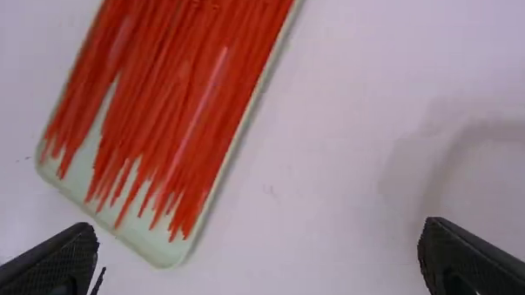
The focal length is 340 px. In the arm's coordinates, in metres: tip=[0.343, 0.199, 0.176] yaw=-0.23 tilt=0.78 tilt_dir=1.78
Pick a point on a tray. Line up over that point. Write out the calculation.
Tray: pixel (165, 250)
Spot straight below the gripper: (360, 210)
Error right in the picture ≈ -0.194 m
Error up in the picture ≈ -0.040 m
Picture right, in the arm's axes = (cos(yaw), sin(yaw)) = (cos(-0.23), sin(-0.23)) = (0.974, -0.228)
Picture up, in the arm's axes = (-sin(yaw), cos(yaw)) = (0.228, 0.974)
Move = error right × picture right + error up × picture up = -0.194 × (0.974, -0.228) + (-0.040) × (0.228, 0.974) = (-0.198, 0.005) m
Target = tip + move = (0.343, 0.199) + (-0.198, 0.005) = (0.145, 0.204) m
Length of the move = √((-0.198)² + 0.005²) = 0.198 m
Lined up to begin with (within 0.02 m)? 0.198 ≥ 0.02, so no
